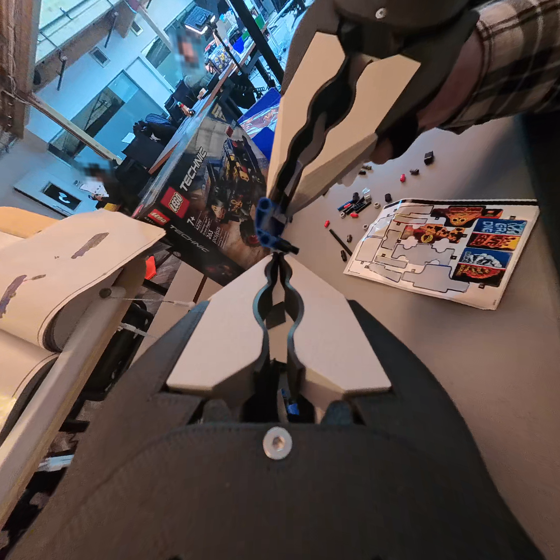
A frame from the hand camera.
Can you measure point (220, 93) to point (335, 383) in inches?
119.8 in

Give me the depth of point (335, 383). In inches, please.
2.5 in

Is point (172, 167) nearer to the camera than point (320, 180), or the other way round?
point (320, 180)

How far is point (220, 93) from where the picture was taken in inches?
92.9 in

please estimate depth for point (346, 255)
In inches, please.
12.0 in

